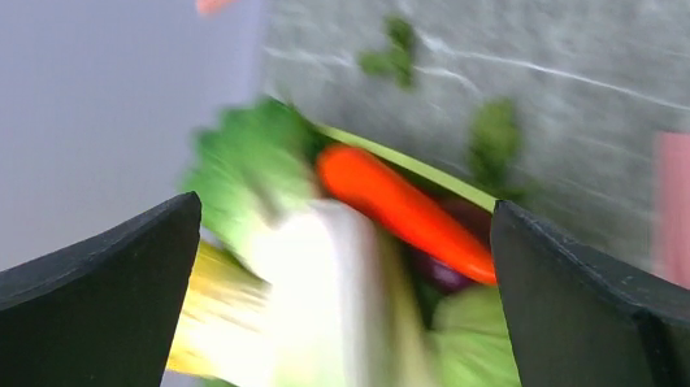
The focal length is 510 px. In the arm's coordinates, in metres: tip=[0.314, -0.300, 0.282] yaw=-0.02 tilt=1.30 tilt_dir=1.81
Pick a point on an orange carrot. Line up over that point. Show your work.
Orange carrot: pixel (356, 177)
Spot straight below the gripper: (634, 272)
Gap right in the picture ~ -0.149 m
Gap up in the picture ~ 0.069 m
Picture right, in the arm's axes = (cos(yaw), sin(yaw)) = (cos(-0.02), sin(-0.02)) = (1.000, -0.020)
Picture up, in the arm's axes = (-sin(yaw), cos(yaw)) = (0.020, 1.000)
Move = gap right * picture right + gap up * picture up = -0.149 * (1.000, -0.020) + 0.069 * (0.020, 1.000) = (-0.148, 0.072) m
Goal = tip + move = (0.314, -0.300) + (-0.148, 0.072) = (0.166, -0.228) m
Length of the move = sqrt((-0.148)**2 + 0.072**2) = 0.165 m
Lined up to begin with (within 0.02 m)? 0.165 >= 0.02, so no
